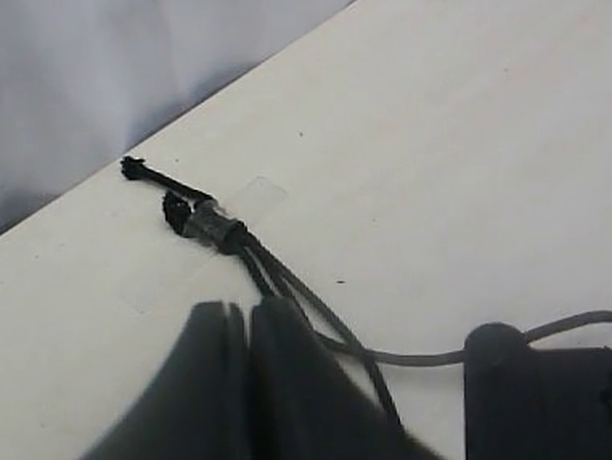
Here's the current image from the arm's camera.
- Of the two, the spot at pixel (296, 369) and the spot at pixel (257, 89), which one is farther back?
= spot at pixel (257, 89)
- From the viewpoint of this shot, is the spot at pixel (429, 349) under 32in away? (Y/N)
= Y
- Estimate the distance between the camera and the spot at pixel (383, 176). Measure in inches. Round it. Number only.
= 23
